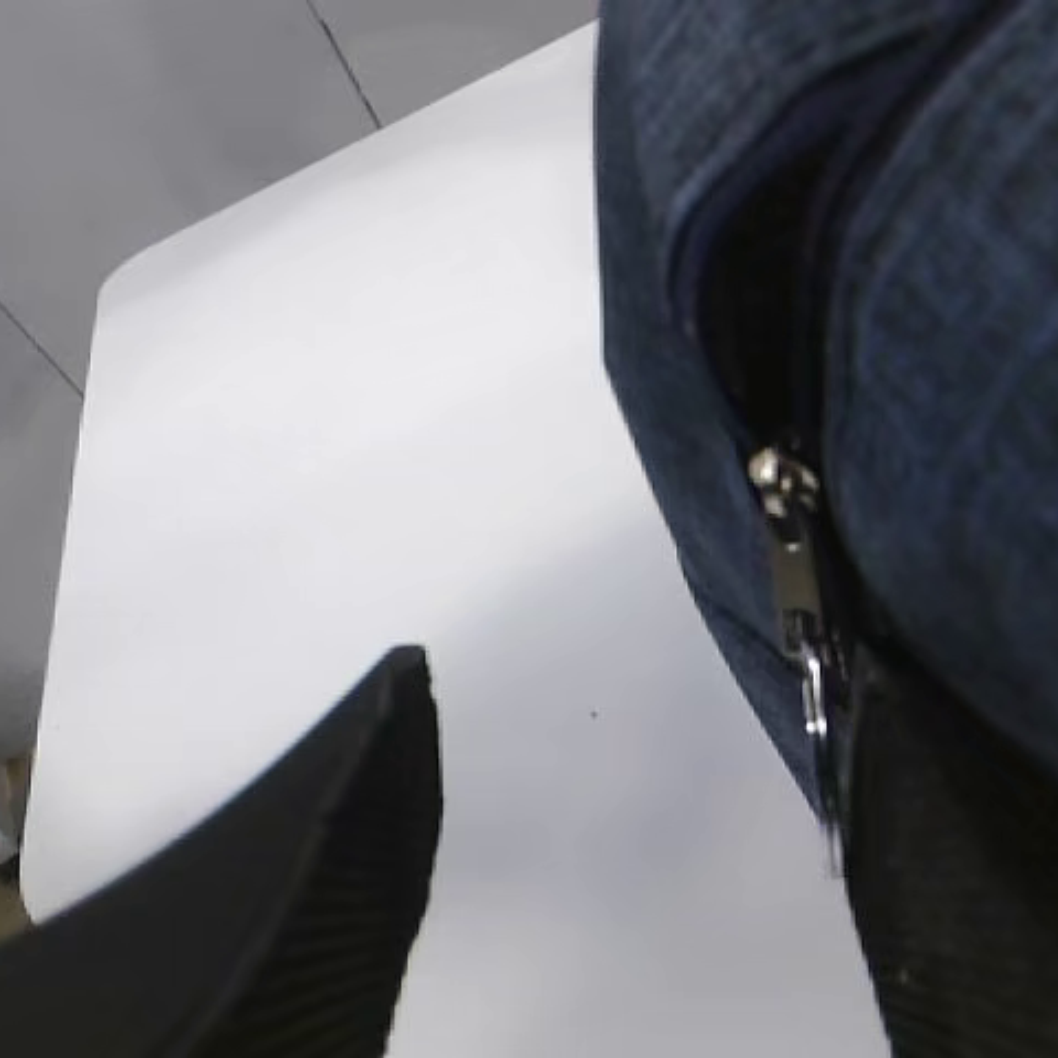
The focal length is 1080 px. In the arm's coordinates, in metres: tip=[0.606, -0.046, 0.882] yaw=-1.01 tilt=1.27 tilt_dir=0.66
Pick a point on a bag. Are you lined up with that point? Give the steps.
Bag: pixel (1037, 331)
Spot straight below the gripper: below the image
Gap right in the image ≈ 0.042 m
Gap up in the image ≈ -0.011 m (measured parallel to the ground, though from here the point appears above the landing spot)
Image right, in the arm's axes = (cos(yaw), sin(yaw)) = (cos(-1.01), sin(-1.01)) = (0.532, -0.847)
Image up, in the arm's axes = (-sin(yaw), cos(yaw)) = (0.847, 0.532)
Move = gap right × image right + gap up × image up = 0.042 × (0.532, -0.847) + (-0.011) × (0.847, 0.532) = (0.013, -0.041) m
Goal = tip + move = (0.606, -0.046) + (0.013, -0.041) = (0.619, -0.087) m
Length of the move = √(0.013² + (-0.041)²) = 0.043 m
Lined up (within 0.02 m)? 0.043 ≥ 0.02, so no
